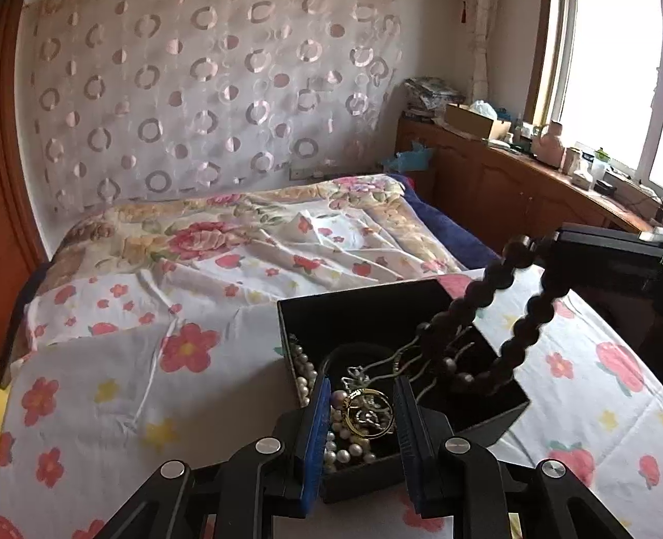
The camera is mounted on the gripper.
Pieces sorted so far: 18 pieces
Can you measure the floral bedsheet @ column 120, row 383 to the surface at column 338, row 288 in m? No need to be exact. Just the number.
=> 0.6
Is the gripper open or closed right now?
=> The gripper is open, with a gap between its two fingers.
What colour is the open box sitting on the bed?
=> The open box is black.
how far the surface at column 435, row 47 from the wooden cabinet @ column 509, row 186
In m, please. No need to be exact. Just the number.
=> 1.2
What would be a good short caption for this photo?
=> Gripper reaching toward jewelry on a bed
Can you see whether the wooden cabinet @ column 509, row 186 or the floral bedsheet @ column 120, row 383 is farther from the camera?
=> wooden cabinet
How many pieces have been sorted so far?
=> So far, 18 pieces have been sorted.
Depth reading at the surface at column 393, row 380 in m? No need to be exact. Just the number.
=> 0.2
